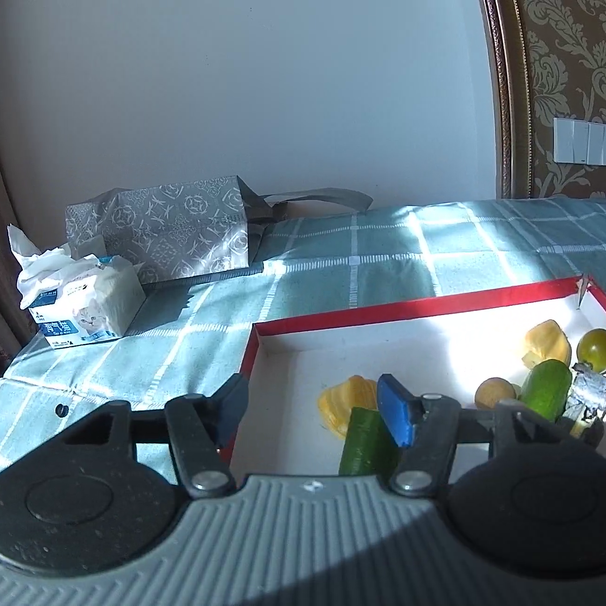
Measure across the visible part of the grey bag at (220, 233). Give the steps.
True size ~ 11.3 cm
Opposite edges: (214, 178), (225, 270)
Apparent size = sqrt((225 - 214)**2 + (270 - 178)**2) = 93 px
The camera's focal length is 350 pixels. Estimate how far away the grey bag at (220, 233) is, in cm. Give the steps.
Depth = focal length * true size / apparent size = 350 * 11.3 / 93 = 42.5 cm
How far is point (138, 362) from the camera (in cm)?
31.8
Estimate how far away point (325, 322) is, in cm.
28.6
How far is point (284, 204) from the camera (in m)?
0.59
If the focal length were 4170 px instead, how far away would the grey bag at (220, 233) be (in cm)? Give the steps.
Depth = focal length * true size / apparent size = 4170 * 11.3 / 93 = 506.7 cm
